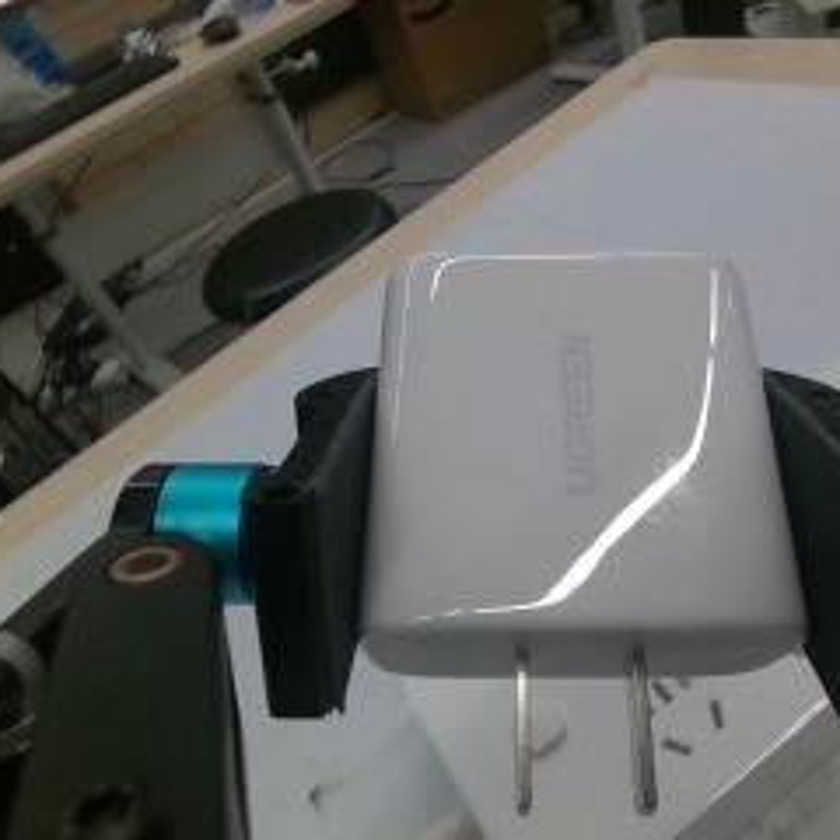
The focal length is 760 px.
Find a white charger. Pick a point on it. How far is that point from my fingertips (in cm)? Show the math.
Where the fingertips would meet: pixel (565, 433), depth ≈ 11.2 cm
White charger: pixel (575, 554), depth ≈ 8.3 cm
Ahead = object depth - fingertip depth = 8.3 - 11.2 = -2.9 cm
Right of the fingertips ≈ -0.1 cm
Down from the fingertips ≈ 1.3 cm
Distance = √(ahead² + right² + down²) = √((-2.9)² + (-0.1)² + 1.3²) = 3.2 cm
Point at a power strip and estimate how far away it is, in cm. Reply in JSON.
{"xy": [747, 729], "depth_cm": 19.6}
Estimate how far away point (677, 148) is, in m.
0.49
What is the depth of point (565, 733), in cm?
20.9
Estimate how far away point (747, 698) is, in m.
0.20
